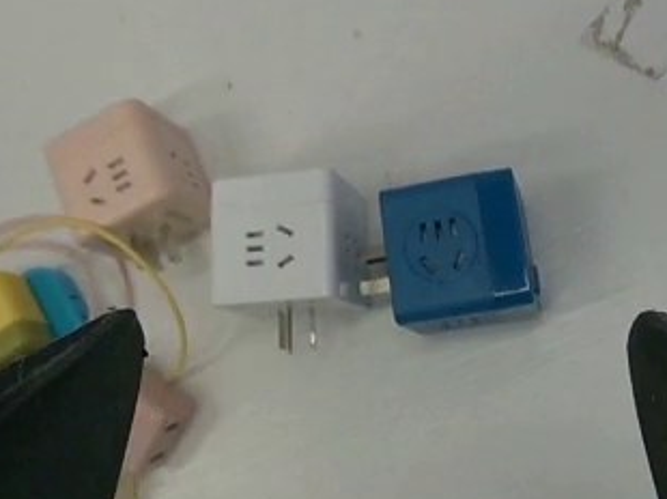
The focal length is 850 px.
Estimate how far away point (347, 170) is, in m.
0.435
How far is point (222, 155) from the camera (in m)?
0.453
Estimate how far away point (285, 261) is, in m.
0.370
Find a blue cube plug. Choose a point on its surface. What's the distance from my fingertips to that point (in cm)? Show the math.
Where the fingertips would meet: pixel (383, 332), depth ≈ 14.9 cm
Blue cube plug: pixel (463, 269), depth ≈ 35.2 cm
Ahead = object depth - fingertip depth = 35.2 - 14.9 = 20.3 cm
Right of the fingertips ≈ 3.1 cm
Down from the fingertips ≈ -0.2 cm
Total distance = √(ahead² + right² + down²) = √(20.3² + 3.1² + (-0.2)²) = 20.5 cm
